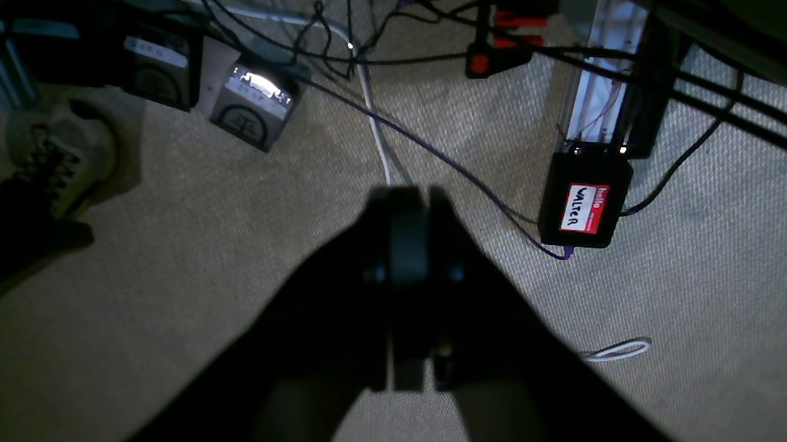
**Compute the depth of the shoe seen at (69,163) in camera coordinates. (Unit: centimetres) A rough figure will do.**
73

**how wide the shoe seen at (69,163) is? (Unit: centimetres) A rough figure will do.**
14

